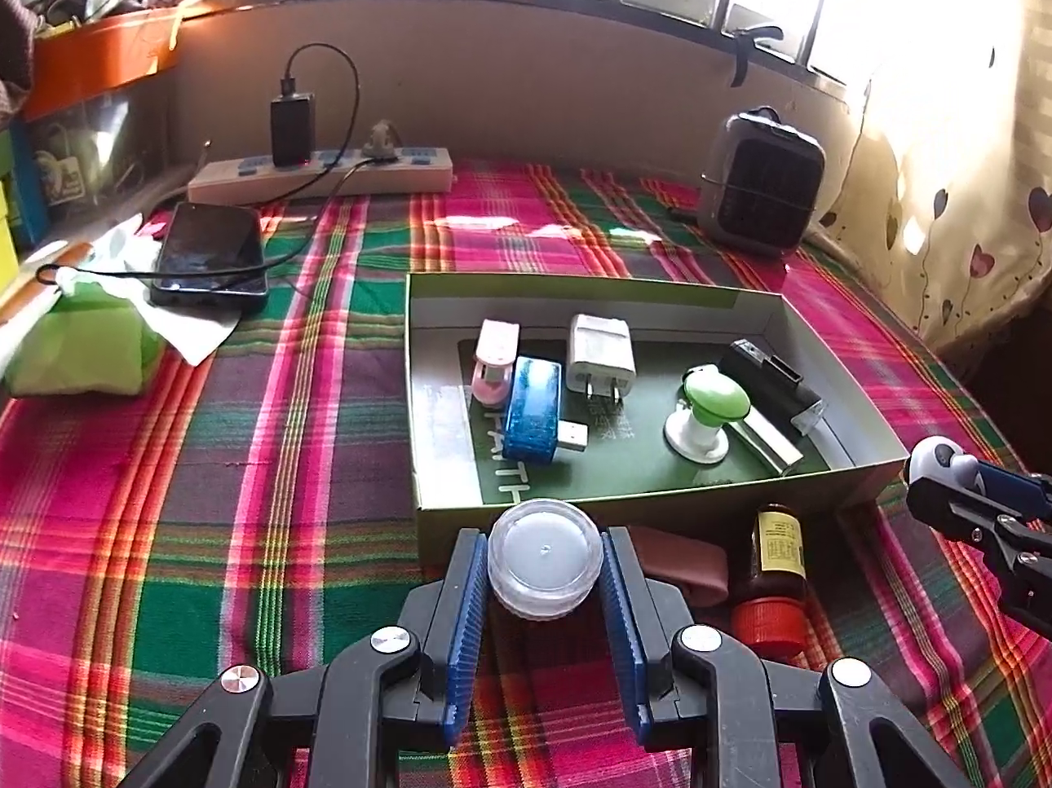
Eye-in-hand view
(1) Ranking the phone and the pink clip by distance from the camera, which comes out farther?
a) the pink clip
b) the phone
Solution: b) the phone
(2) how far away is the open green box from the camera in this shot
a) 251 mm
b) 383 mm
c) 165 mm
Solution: c) 165 mm
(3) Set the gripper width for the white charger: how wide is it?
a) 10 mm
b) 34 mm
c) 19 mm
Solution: b) 34 mm
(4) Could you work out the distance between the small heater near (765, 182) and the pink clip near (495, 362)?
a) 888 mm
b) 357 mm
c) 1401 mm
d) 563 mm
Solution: b) 357 mm
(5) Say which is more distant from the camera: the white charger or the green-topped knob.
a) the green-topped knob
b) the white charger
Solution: b) the white charger
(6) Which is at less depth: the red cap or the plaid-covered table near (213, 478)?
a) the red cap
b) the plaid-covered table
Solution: a) the red cap
